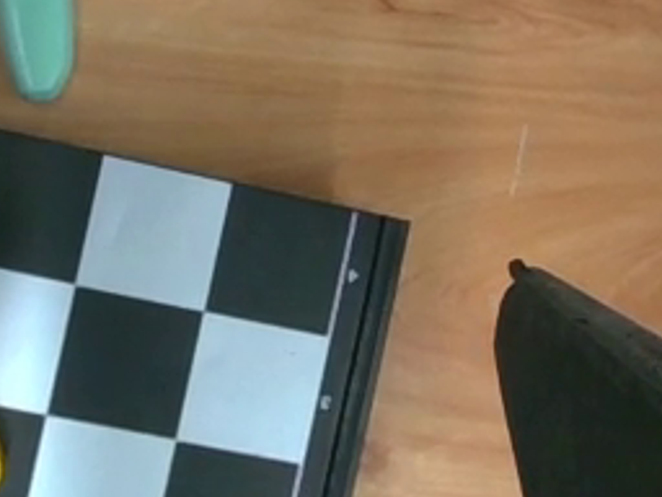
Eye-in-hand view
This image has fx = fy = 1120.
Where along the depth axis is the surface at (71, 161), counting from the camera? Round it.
11 inches
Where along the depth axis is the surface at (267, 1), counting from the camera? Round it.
13 inches
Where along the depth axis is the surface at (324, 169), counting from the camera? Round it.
14 inches
